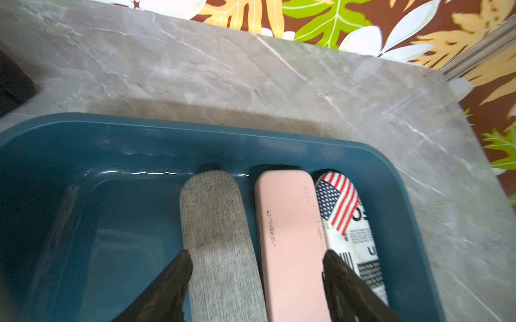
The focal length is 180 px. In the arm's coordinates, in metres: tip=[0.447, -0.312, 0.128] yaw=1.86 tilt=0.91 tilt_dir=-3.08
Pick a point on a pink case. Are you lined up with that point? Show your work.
Pink case: at (293, 243)
Where the gripper would land, going straight down: (234, 253)
Error right in the picture ~ 0.060 m
Error up in the picture ~ 0.008 m
Picture right, in the arm's axes = (cos(yaw), sin(yaw)) = (cos(1.86), sin(1.86)) = (-0.285, 0.958)
Picture up, in the arm's axes = (-sin(yaw), cos(yaw)) = (-0.958, -0.285)
Move = error right * picture right + error up * picture up = 0.060 * (-0.285, 0.958) + 0.008 * (-0.958, -0.285) = (-0.025, 0.055) m
Target = tip + move = (0.447, -0.312) + (-0.025, 0.055) = (0.422, -0.257) m
Length of the move = sqrt((-0.025)**2 + 0.055**2) = 0.060 m
Lined up (within 0.02 m)? 0.060 >= 0.02, so no
